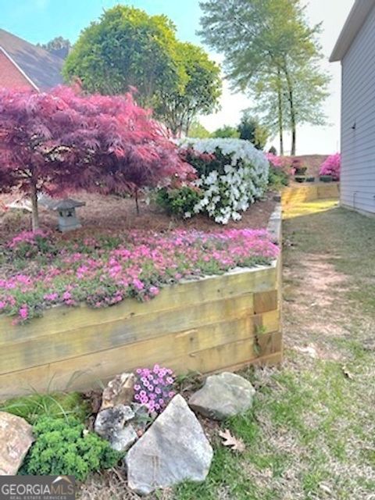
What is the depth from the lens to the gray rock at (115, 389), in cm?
171.4
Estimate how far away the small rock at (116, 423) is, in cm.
159.4
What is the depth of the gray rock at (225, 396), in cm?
182.8
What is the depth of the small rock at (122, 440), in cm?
155.5
